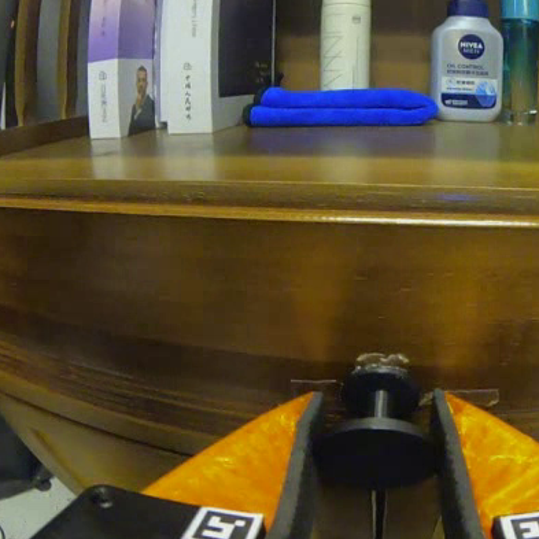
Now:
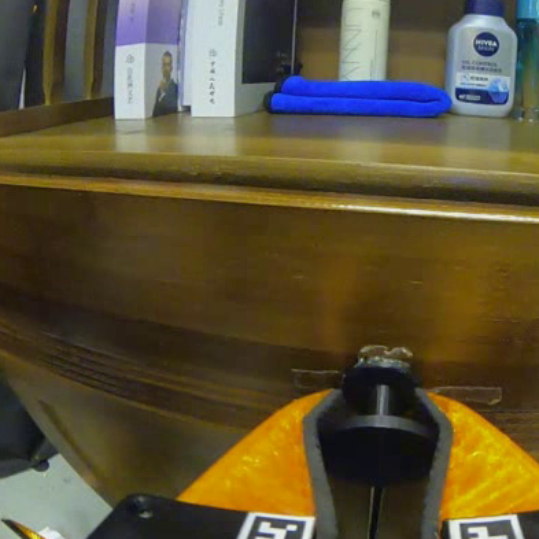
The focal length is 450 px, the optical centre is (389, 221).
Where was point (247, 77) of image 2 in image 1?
[224, 90]
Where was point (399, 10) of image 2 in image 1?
[380, 14]
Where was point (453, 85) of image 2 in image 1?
[438, 90]
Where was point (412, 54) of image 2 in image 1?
[395, 59]
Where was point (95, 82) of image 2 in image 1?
[69, 100]
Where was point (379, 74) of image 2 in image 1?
[362, 82]
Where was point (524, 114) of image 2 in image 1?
[513, 117]
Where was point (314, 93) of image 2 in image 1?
[295, 105]
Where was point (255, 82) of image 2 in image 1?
[234, 95]
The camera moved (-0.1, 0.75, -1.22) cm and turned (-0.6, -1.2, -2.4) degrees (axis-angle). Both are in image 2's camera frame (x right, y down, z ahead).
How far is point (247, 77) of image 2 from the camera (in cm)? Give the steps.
Same point in image 1: (224, 90)
Lens distortion: too large to triangulate
Depth by eye: about 30.5 cm
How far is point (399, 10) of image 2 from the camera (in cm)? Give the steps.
Same point in image 1: (380, 14)
Lens distortion: too large to triangulate
Depth by eye: about 44.1 cm
